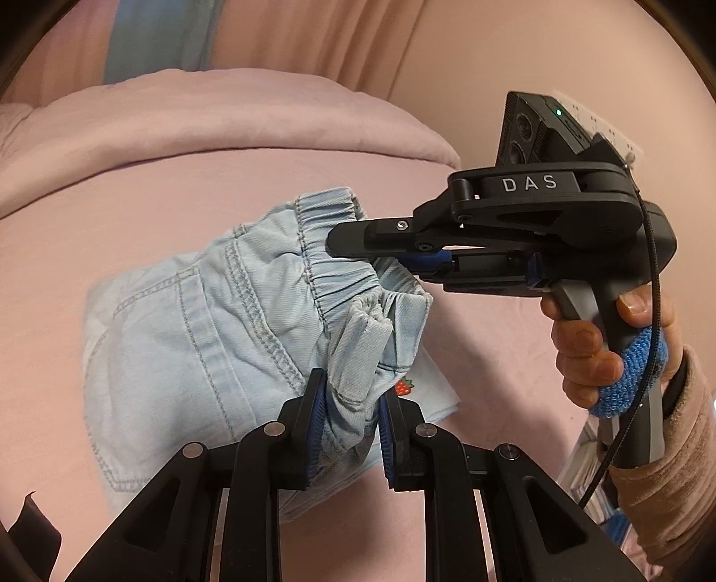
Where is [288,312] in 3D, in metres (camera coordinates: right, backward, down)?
(-0.032, -0.129, 0.004)

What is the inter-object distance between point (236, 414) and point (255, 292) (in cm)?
6.7

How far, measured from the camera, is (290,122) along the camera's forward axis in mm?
422

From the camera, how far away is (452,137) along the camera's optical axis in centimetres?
101.9

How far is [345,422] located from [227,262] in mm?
107

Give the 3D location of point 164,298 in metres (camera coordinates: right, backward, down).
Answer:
(-0.125, -0.148, -0.004)

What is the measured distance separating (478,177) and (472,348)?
20.1 centimetres

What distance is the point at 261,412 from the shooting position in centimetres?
13.0

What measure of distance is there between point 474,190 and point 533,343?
283 millimetres

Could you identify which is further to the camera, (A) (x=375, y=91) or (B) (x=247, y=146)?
(A) (x=375, y=91)

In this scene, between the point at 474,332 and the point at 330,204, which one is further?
the point at 474,332

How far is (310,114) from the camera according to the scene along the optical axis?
44.0 cm

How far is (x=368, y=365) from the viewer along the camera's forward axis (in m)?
0.10

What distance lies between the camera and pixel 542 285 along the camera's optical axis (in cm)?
11.5

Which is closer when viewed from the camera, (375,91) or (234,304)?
(234,304)

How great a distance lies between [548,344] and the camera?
298 mm

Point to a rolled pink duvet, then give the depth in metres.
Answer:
(223, 120), 0.356 metres

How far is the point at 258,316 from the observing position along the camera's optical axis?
0.14m
